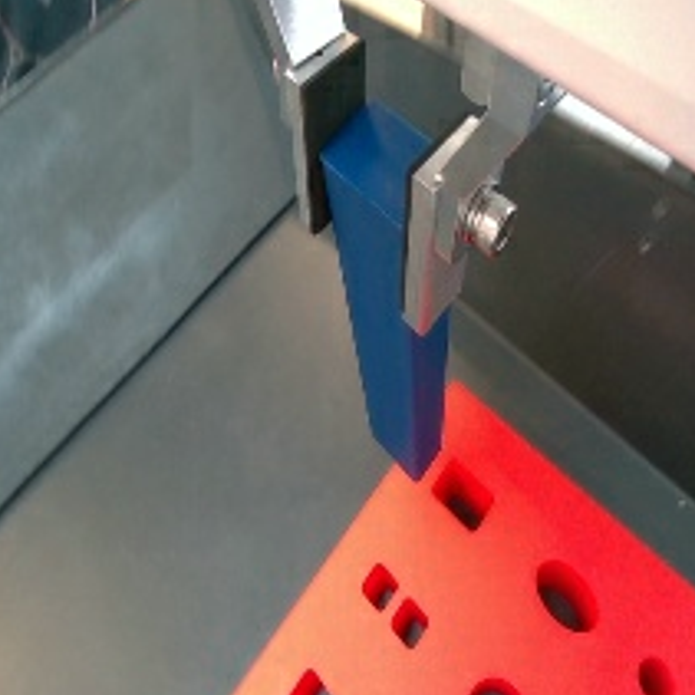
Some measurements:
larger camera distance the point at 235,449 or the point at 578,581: The point at 235,449.
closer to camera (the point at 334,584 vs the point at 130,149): The point at 334,584.
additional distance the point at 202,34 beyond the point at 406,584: 201mm.
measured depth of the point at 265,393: 454mm.
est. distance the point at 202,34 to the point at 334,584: 423mm.
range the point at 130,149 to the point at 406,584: 394mm.
